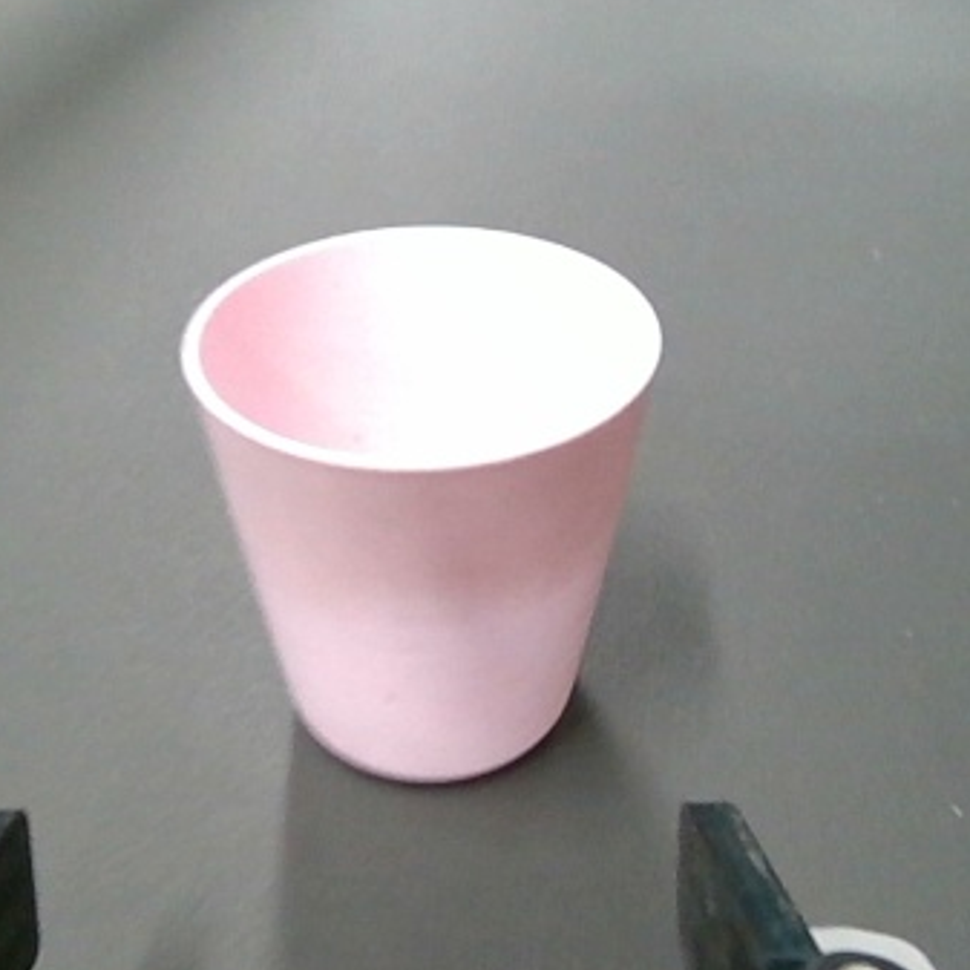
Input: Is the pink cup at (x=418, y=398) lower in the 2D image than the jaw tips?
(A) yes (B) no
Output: B
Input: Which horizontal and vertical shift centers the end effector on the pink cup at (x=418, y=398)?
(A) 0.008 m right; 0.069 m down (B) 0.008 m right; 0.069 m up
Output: B
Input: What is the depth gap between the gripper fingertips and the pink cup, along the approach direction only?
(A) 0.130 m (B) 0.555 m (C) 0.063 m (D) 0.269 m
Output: C
